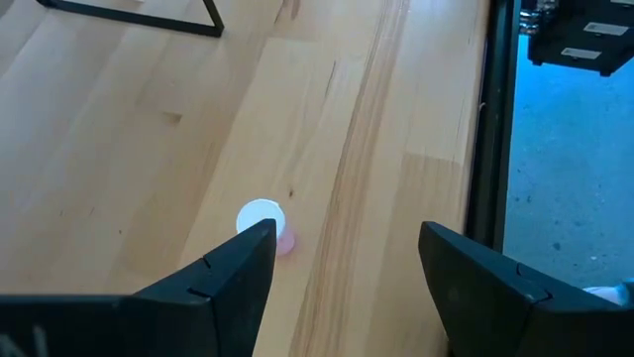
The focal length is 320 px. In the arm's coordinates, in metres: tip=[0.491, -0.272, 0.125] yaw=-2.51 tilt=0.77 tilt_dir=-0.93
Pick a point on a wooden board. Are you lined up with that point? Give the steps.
Wooden board: pixel (307, 112)
Going straight down, the gripper lands at: (338, 280)
Gap right in the image ≈ -0.023 m
Gap up in the image ≈ 0.133 m
Image right, in the arm's axes = (cos(yaw), sin(yaw)) = (cos(-2.51), sin(-2.51)) = (-0.807, -0.590)
Image up, in the arm's axes = (-sin(yaw), cos(yaw)) = (0.590, -0.807)
Move = gap right × image right + gap up × image up = -0.023 × (-0.807, -0.590) + 0.133 × (0.590, -0.807) = (0.097, -0.094) m
Target = tip + move = (0.491, -0.272) + (0.097, -0.094) = (0.588, -0.366) m
Length of the move = √(0.097² + (-0.094)²) = 0.135 m
Lined up (within 0.02 m)? 0.135 ≥ 0.02, so no
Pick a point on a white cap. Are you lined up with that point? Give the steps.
White cap: pixel (263, 208)
Going straight down, the gripper lands at: (338, 280)
Gap right in the image ≈ -0.043 m
Gap up in the image ≈ 0.031 m
Image right, in the arm's axes = (cos(yaw), sin(yaw)) = (cos(-2.51), sin(-2.51)) = (-0.807, -0.590)
Image up, in the arm's axes = (-sin(yaw), cos(yaw)) = (0.590, -0.807)
Move = gap right × image right + gap up × image up = -0.043 × (-0.807, -0.590) + 0.031 × (0.590, -0.807) = (0.053, 0.000) m
Target = tip + move = (0.491, -0.272) + (0.053, 0.000) = (0.544, -0.272) m
Length of the move = √(0.053² + 0.000²) = 0.053 m
Lined up (within 0.02 m)? 0.053 ≥ 0.02, so no
